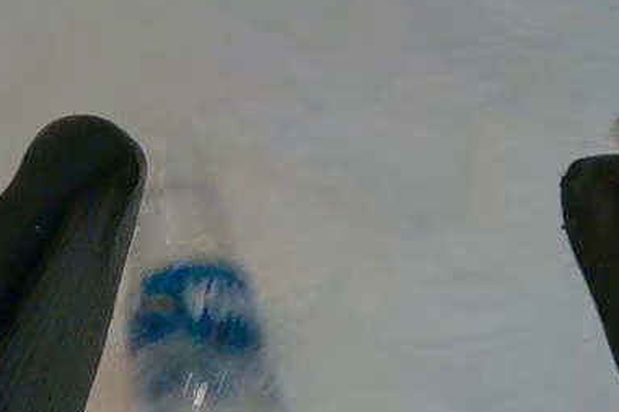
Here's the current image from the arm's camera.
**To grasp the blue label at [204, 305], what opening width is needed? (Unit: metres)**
The span of the blue label at [204, 305] from edge to edge is 0.035m.

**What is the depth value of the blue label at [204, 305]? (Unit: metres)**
In camera coordinates, the blue label at [204, 305] has a depth of 0.289m.

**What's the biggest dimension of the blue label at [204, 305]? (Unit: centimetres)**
The true length of the blue label at [204, 305], not its pixel size, is 5.1cm.

